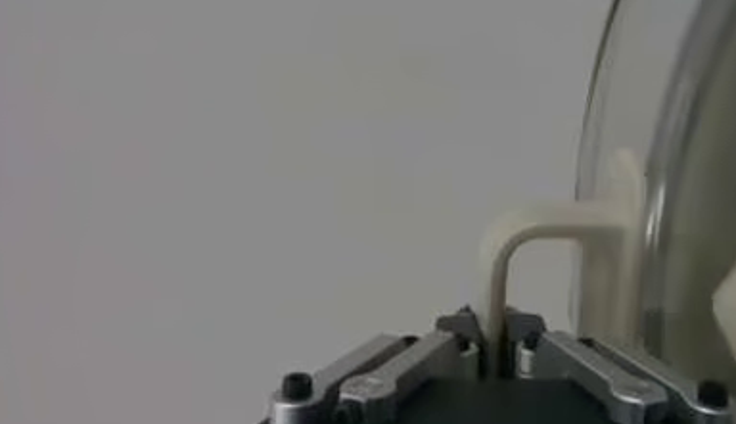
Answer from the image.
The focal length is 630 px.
What depth does the camera see the spot at pixel [572, 2] at (cm)? Roughly is fine. Spell it out.
Answer:
Forty-five centimetres
what's the real distance the spot at pixel [464, 22] to the spot at pixel [299, 275]
I need it in cm. Roughly is fine. Spell it out.
Answer:
Twenty-five centimetres
Find the distance between the spot at pixel [380, 313] and the camera. I need it in cm. Roughly is fine. Spell it out.
Answer:
Fifty-three centimetres
Let me know the depth of the spot at pixel [315, 77]. I need it in cm. Roughly is fine. Spell it out.
Answer:
Fifty-one centimetres
From where this photo was taken, how far away is the spot at pixel [299, 275] (cm)? Roughly is fine. Spell it out.
Answer:
Fifty-four centimetres
